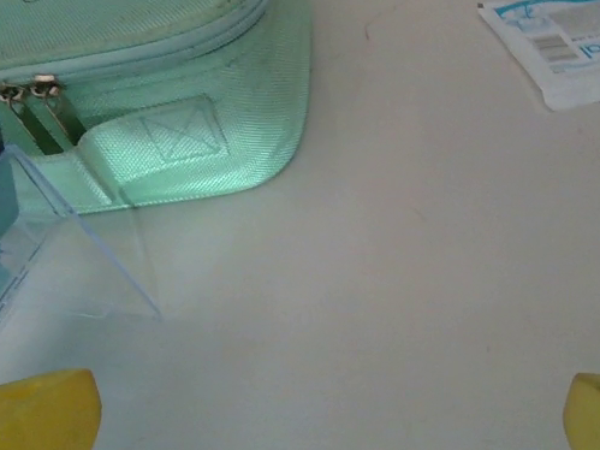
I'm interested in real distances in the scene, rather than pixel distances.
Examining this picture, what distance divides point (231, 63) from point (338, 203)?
78 mm

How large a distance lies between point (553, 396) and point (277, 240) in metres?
0.126

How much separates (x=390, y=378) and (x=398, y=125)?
14.0cm

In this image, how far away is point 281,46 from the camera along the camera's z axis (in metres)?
0.227

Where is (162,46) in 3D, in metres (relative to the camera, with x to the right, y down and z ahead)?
(-0.053, -0.069, 0.186)

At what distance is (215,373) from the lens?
182mm

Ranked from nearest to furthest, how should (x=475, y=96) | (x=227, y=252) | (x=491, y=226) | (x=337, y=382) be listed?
(x=337, y=382) → (x=491, y=226) → (x=227, y=252) → (x=475, y=96)

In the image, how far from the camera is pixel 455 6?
0.322 meters

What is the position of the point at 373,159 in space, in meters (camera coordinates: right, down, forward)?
(0.037, -0.033, 0.238)

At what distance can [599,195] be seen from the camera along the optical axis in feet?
0.643

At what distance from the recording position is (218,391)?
0.581 ft

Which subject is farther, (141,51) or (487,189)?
(487,189)

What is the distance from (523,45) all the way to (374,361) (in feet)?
0.717

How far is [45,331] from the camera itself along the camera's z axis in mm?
213

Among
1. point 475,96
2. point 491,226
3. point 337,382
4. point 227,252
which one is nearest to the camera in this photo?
point 337,382

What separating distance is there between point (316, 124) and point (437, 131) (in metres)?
0.067

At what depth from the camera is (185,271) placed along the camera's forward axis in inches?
8.57

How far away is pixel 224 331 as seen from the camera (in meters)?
0.193

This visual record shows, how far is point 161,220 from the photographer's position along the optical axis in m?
0.242

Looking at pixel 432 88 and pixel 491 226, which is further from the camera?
pixel 432 88

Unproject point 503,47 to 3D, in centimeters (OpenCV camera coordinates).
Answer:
(12.3, -10.8, 27.9)

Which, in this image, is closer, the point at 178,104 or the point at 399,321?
the point at 399,321

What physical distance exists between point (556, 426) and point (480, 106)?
0.543 ft
